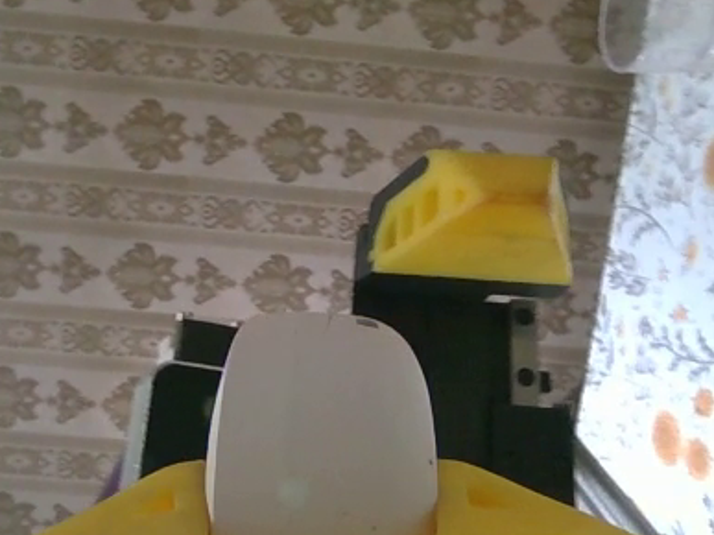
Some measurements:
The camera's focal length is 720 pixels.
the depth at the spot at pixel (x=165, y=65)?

67 cm

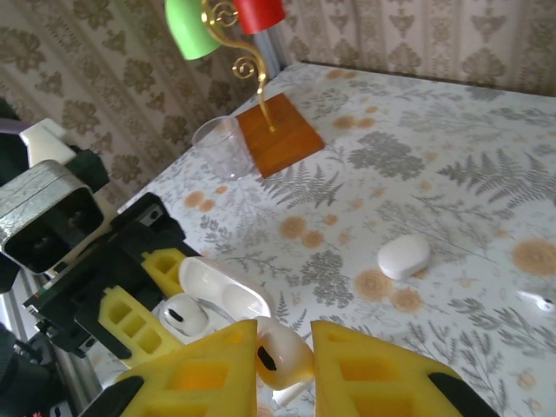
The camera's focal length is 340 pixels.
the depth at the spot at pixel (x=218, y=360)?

7 cm

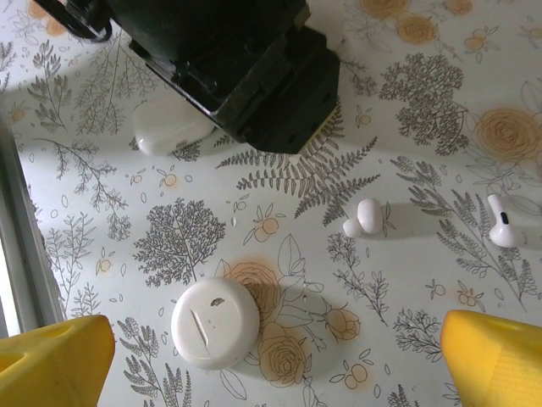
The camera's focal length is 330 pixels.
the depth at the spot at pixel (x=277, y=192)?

22 cm

